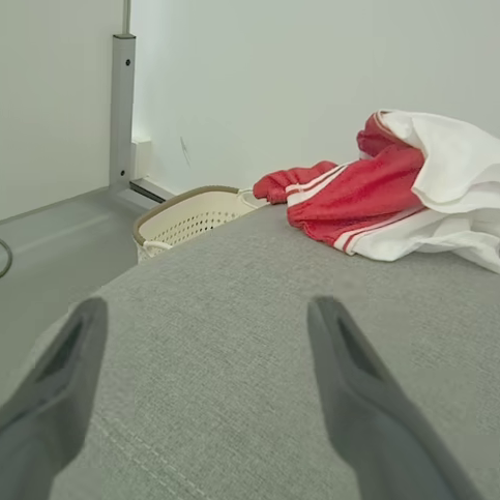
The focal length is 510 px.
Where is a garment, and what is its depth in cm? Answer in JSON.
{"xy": [437, 193], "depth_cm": 36.8}
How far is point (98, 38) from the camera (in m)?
0.896
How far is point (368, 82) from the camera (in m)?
0.763
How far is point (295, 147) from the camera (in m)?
0.876
